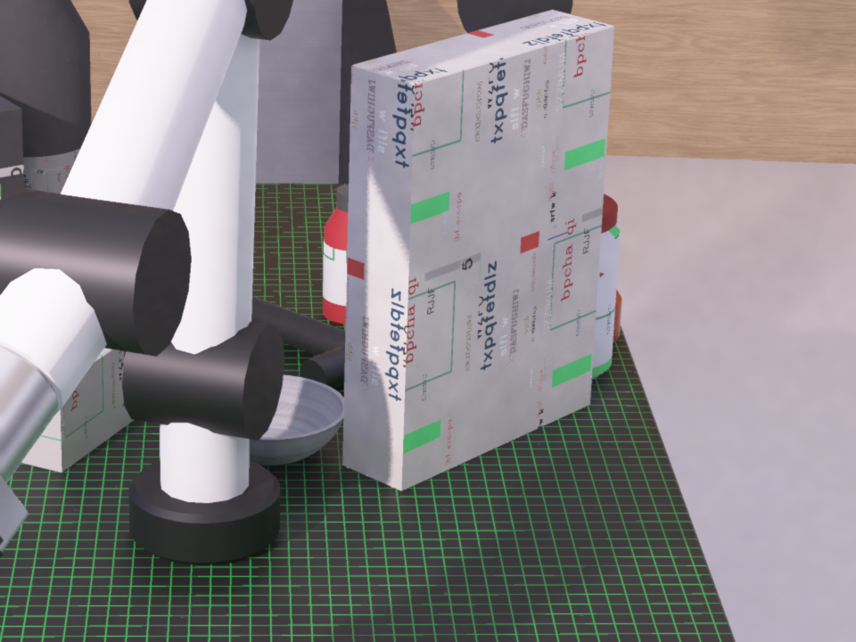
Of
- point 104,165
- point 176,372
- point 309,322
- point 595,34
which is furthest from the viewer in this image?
point 309,322

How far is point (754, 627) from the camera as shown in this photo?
2838 mm

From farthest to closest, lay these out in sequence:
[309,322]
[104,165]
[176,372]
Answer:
[309,322], [176,372], [104,165]

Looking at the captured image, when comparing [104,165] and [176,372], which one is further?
[176,372]

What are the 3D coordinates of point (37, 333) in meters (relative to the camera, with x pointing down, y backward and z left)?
(0.006, -1.150, 0.182)

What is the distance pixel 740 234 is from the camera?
4.043 meters

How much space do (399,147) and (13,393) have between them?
45.9cm

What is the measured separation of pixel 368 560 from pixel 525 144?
0.295 m

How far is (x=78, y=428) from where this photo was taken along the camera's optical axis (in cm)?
163.6

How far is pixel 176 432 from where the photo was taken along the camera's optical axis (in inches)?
59.25

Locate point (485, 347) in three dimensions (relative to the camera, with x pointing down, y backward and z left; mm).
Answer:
(18, -1643, -38)

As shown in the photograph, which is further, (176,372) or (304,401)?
(304,401)

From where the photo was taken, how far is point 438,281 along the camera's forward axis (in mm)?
1585

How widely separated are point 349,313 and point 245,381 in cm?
15.3

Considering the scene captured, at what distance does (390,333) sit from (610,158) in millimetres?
2836

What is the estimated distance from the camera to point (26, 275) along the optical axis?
1.172 m

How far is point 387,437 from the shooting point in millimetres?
1614

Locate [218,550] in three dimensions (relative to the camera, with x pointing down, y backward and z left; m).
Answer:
(0.141, -1.510, 0.128)

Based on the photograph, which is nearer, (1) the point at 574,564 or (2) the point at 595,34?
(1) the point at 574,564

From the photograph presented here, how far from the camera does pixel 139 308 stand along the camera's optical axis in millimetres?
1169

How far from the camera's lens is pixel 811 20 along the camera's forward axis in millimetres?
4301

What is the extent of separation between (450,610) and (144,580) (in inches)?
7.41

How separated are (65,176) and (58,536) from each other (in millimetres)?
321
